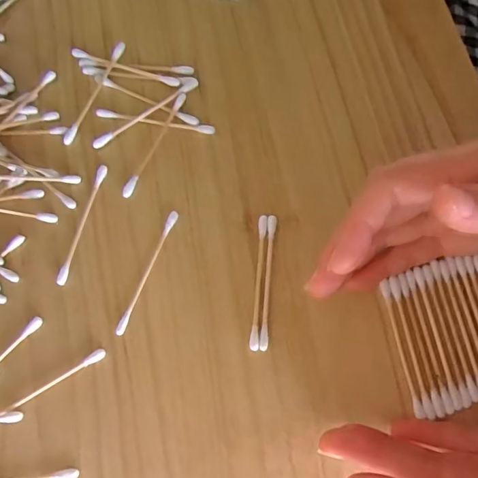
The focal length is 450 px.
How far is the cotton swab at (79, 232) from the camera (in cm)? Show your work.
Opposite edges: (105, 165), (59, 285)
Real span: about 7.1 cm
Apparent span = sqrt((105 - 59)^2 + (285 - 165)^2) = 129 px
Depth = focal length * real span / apparent span = 450 * 7.1 / 129 = 24.8 cm
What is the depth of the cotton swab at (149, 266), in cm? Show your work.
Opposite edges: (175, 210), (117, 335)
Real span: about 7.3 cm
Apparent span = sqrt((175 - 117)^2 + (335 - 210)^2) = 138 px
Depth = focal length * real span / apparent span = 450 * 7.3 / 138 = 23.8 cm
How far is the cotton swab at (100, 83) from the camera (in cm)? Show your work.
Opposite edges: (122, 42), (65, 144)
Real span: about 7.1 cm
Apparent span = sqrt((122 - 65)^2 + (144 - 42)^2) = 117 px
Depth = focal length * real span / apparent span = 450 * 7.1 / 117 = 27.3 cm
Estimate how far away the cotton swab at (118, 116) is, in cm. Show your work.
Opposite edges: (94, 113), (215, 131)
Real span: about 7.2 cm
Apparent span = sqrt((215 - 94)^2 + (131 - 113)^2) = 122 px
Depth = focal length * real span / apparent span = 450 * 7.2 / 122 = 26.6 cm
